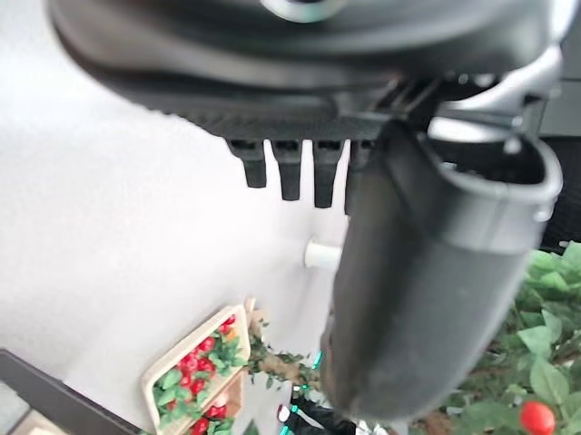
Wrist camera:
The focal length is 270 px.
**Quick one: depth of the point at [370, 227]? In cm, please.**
Approximately 6.5 cm.

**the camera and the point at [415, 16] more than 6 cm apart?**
no

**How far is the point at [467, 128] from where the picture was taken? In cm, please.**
Maybe 6.3 cm.

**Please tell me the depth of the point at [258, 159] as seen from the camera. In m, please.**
Its depth is about 0.151 m.

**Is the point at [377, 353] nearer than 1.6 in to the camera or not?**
no

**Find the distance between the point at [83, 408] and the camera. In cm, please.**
34.6 cm from the camera.

